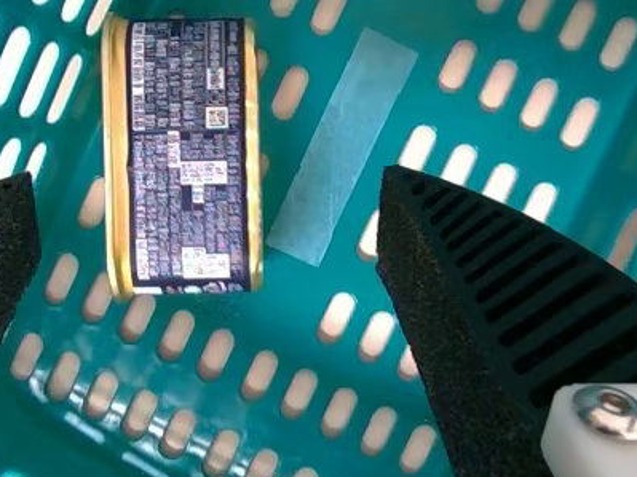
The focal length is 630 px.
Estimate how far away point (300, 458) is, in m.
0.26
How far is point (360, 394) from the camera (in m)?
0.26
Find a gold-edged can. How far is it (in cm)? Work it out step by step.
Location: (192, 150)
Edge pixels: (177, 16), (186, 292)
Apparent span = sqrt((186 - 177)^2 + (292 - 16)^2) = 276 px
Physical span ≈ 9.2 cm
Distance from the camera = focal length * physical span / apparent span = 630 * 9.2 / 276 = 21.0 cm
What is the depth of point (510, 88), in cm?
25.0
